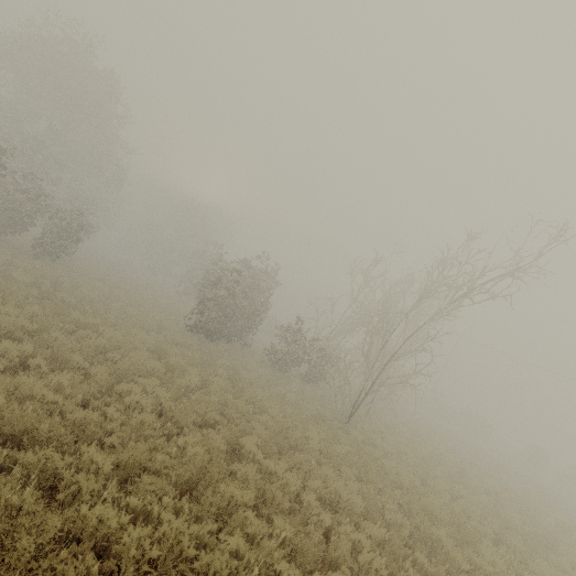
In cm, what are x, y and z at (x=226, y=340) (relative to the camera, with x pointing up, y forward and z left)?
(-364, 2350, 404)

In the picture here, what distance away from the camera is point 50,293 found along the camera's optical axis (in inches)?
570

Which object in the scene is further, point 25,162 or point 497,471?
point 25,162

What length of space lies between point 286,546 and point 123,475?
3094 mm

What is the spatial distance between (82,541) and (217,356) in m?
13.1

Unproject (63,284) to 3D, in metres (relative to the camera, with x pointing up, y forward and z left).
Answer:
(0.05, 19.00, 11.58)

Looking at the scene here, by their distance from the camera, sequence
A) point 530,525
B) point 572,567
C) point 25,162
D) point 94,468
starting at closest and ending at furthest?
point 94,468
point 572,567
point 530,525
point 25,162

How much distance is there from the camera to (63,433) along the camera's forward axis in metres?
5.87

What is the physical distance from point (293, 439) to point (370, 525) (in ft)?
10.9

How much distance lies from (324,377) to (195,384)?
1295cm

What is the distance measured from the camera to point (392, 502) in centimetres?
962

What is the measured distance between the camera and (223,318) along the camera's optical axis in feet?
70.4

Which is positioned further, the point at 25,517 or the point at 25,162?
the point at 25,162

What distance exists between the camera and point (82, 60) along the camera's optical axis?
30.5m

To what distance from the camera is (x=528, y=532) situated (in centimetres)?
1256

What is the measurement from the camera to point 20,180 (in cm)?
2772

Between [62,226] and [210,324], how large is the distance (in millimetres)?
11237

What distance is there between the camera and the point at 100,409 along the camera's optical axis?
8.03m

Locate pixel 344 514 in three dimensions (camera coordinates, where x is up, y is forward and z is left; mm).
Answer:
(-5284, 7771, -1310)

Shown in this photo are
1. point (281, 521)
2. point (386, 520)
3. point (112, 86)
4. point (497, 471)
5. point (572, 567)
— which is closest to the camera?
point (281, 521)

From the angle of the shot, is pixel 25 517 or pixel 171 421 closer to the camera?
pixel 25 517

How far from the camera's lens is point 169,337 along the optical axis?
57.0 feet
